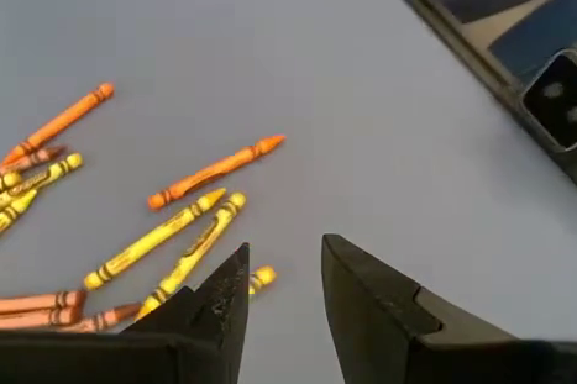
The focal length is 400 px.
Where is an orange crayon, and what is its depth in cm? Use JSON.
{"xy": [263, 147], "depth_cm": 24.6}
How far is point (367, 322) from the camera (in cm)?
7.5
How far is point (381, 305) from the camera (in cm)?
6.9
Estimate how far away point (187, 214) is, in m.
0.228
